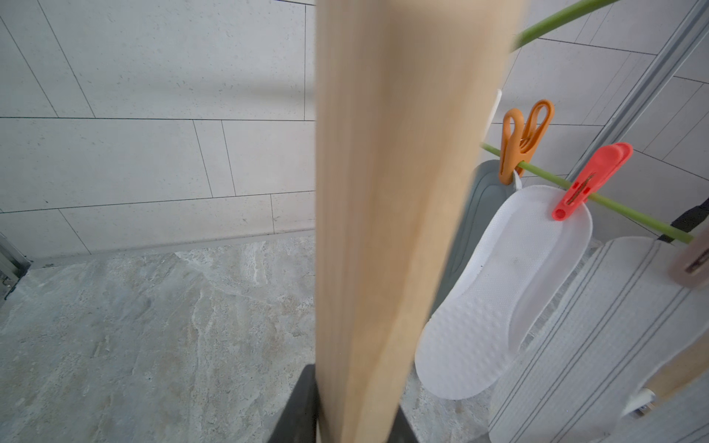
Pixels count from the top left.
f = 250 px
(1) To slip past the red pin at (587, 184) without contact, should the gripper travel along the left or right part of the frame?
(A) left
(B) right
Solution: A
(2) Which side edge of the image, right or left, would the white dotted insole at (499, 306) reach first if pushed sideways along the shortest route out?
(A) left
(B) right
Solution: B
